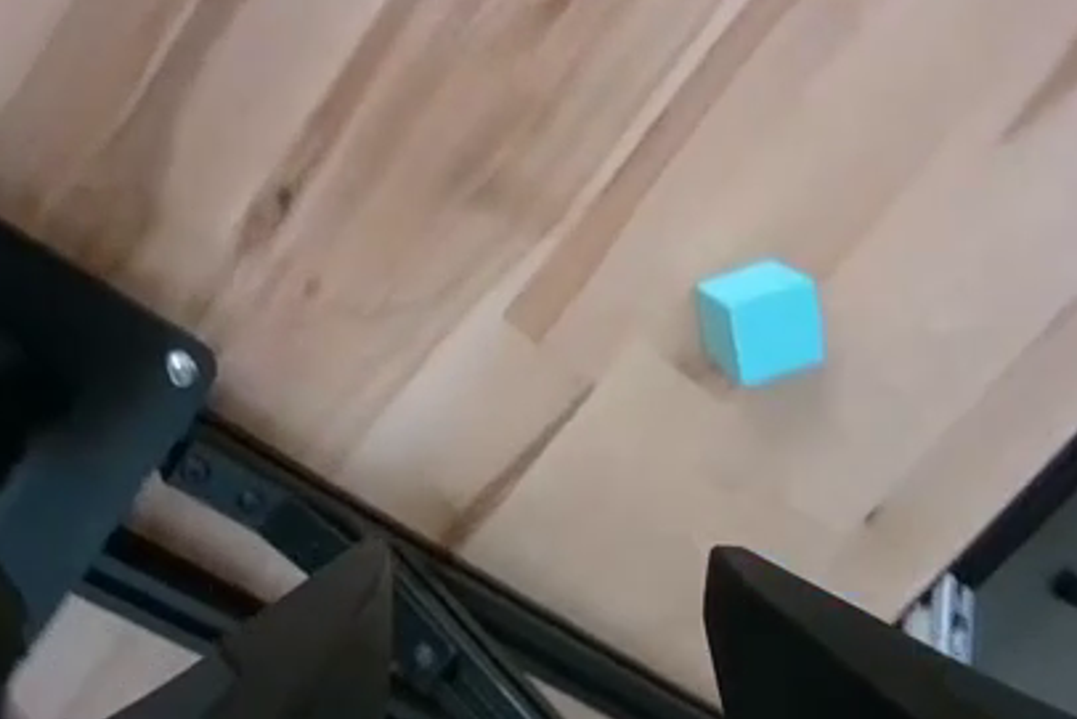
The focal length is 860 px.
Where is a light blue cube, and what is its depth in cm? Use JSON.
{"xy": [757, 301], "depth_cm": 27.6}
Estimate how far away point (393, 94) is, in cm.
26.1
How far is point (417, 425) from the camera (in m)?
0.306
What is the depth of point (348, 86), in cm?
25.8
